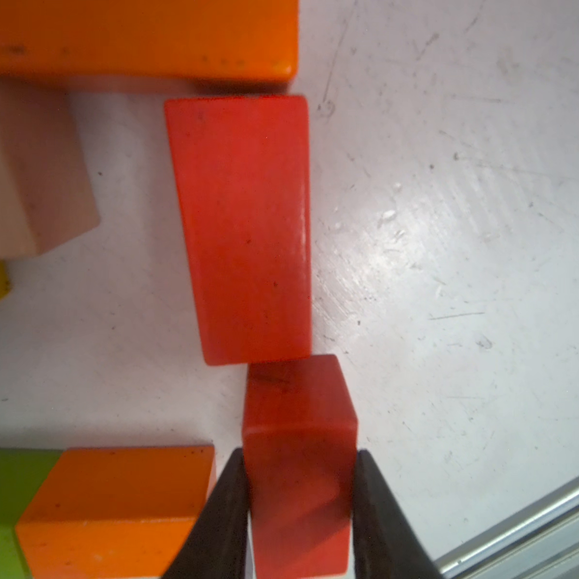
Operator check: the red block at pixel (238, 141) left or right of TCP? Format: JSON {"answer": "left"}
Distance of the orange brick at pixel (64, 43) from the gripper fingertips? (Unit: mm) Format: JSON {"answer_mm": 108}
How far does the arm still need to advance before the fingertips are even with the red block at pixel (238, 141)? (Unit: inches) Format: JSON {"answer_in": 0.4}
